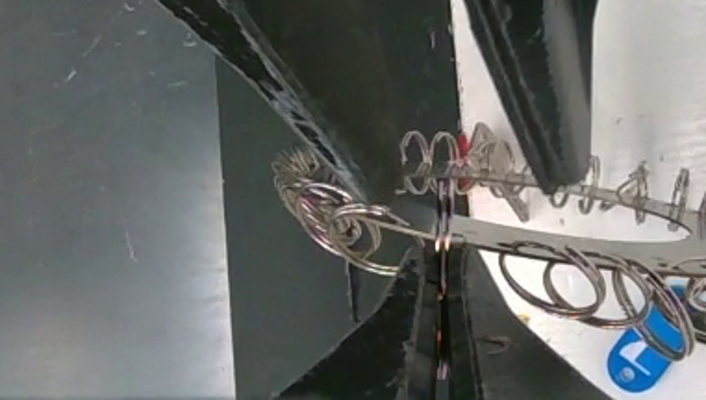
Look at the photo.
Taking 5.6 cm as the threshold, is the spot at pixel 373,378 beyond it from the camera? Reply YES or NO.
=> YES.
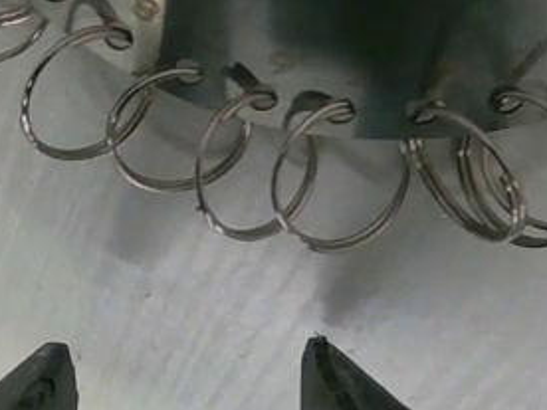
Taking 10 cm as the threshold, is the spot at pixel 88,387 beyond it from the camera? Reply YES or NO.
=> YES.
